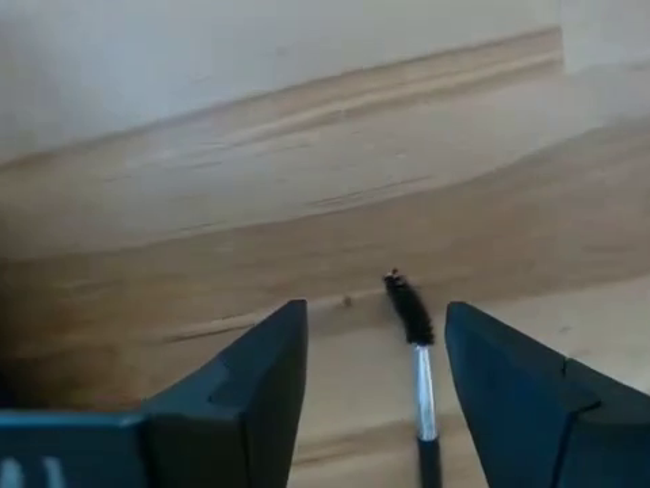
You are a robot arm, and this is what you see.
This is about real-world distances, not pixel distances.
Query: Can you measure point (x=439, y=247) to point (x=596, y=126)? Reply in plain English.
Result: Around 52 millimeters.
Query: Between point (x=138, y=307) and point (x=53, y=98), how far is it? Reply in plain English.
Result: I'd say 60 millimeters.
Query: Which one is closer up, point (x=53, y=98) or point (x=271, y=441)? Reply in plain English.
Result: That would be point (x=271, y=441).
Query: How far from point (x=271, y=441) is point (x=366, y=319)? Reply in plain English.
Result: It's about 63 millimeters.
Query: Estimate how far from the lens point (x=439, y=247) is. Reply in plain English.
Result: Roughly 123 millimeters from the viewpoint.
